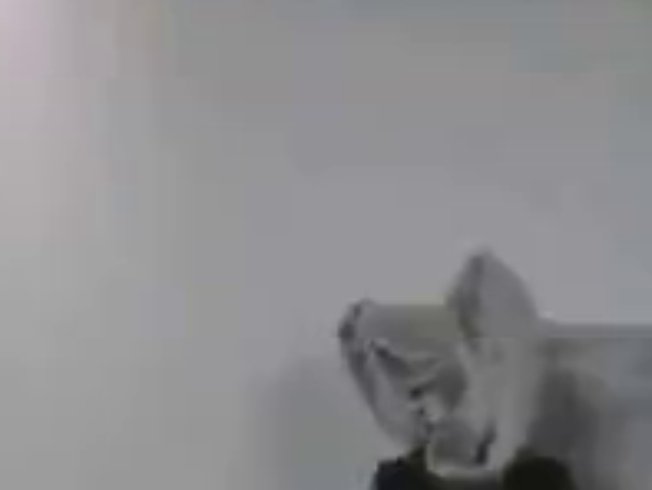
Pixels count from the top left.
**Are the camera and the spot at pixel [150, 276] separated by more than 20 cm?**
Yes

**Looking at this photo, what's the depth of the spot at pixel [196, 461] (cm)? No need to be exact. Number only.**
22

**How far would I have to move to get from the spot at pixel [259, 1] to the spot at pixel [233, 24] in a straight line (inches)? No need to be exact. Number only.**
1

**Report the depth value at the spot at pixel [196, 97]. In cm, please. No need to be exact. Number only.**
37

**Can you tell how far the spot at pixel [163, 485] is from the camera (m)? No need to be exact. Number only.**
0.21

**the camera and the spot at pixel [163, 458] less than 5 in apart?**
No

